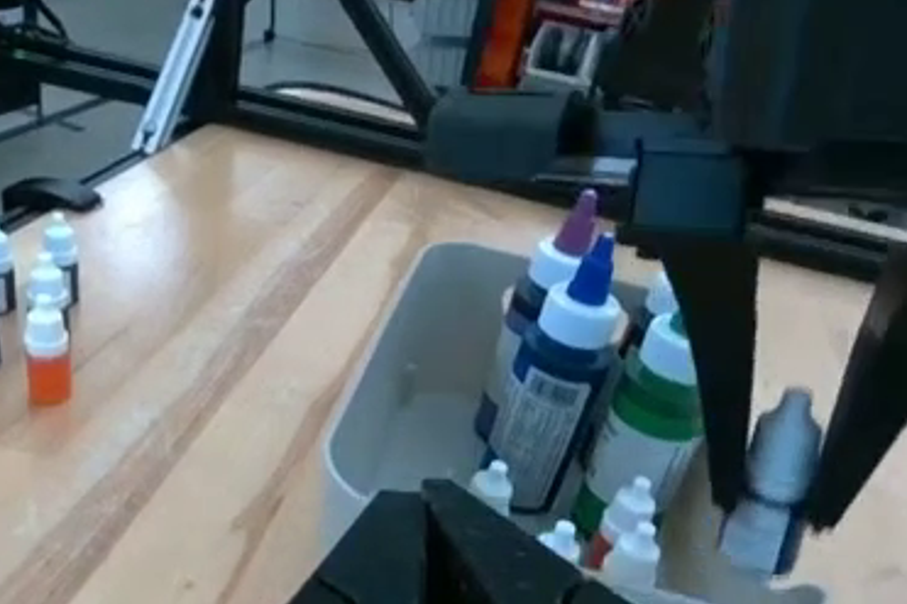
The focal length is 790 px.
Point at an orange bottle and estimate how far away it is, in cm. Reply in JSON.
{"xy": [50, 358], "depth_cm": 33.9}
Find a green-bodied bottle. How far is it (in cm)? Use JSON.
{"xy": [651, 429], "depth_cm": 29.0}
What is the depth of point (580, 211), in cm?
32.1
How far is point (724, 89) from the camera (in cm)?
12.3
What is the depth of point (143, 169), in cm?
60.1
